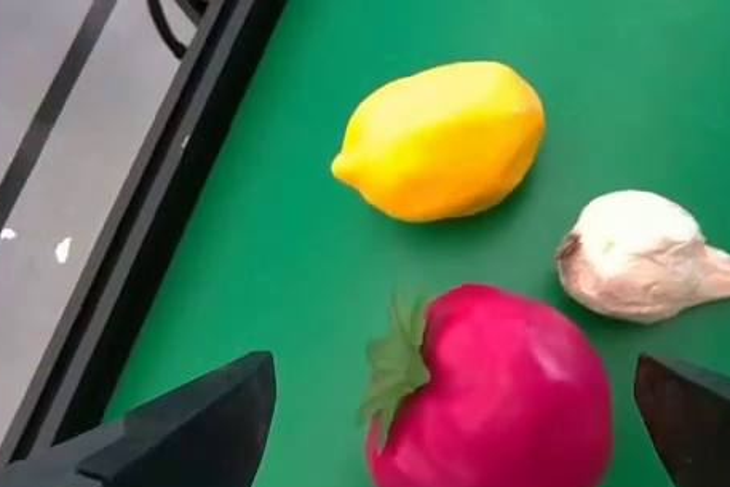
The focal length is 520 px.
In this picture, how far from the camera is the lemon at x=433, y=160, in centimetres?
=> 15.3 cm
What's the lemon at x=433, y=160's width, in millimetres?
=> 44 mm
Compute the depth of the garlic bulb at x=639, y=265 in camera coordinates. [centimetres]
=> 14.0 cm
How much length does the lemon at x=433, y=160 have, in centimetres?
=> 6.8 cm
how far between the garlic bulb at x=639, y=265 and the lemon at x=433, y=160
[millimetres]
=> 65 mm
